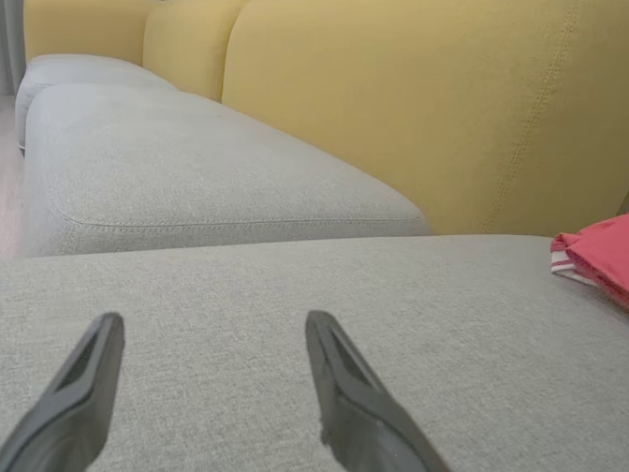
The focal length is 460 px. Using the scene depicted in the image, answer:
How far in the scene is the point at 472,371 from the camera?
0.824ft

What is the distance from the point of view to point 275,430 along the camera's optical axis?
0.583 ft

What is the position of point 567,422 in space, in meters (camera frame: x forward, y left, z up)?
(0.231, -0.117, -0.088)

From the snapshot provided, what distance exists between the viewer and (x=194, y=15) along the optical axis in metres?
1.73

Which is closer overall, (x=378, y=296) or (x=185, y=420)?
(x=185, y=420)

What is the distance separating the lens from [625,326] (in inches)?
14.15

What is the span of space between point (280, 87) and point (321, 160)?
1.576 ft

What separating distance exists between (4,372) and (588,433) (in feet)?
0.87

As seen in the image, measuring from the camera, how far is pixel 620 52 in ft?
2.25

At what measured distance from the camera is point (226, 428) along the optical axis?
6.76 inches

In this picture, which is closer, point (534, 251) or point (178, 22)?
point (534, 251)

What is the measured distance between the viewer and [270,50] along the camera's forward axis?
49.63 inches

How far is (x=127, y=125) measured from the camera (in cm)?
75.7

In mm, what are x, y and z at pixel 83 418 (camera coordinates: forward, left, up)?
(66, 37, -29)

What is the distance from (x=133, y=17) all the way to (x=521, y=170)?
228.6cm

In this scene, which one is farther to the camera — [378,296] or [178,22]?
[178,22]

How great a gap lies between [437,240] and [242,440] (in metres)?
0.37
